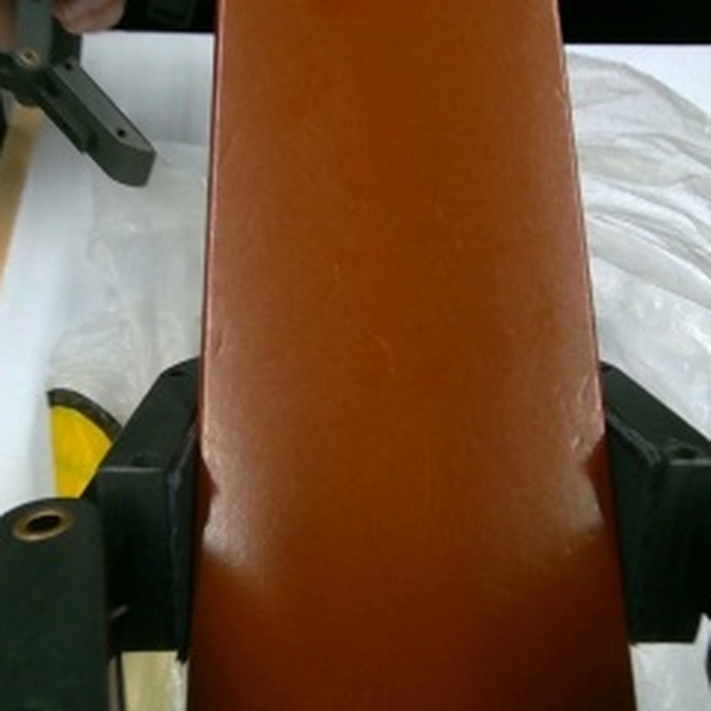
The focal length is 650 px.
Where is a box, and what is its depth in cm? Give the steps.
Pixel: (392, 356)
Opposite edges: (205, 355), (596, 355)
Size in pixels = 596 − 205 = 391 px
Actual size ≈ 4.6 cm
Distance = focal length × actual size / size in pixels = 650 × 4.6 / 391 = 7.6 cm
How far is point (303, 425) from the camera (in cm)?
7.3
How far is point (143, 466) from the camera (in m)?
0.066
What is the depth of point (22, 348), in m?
0.271
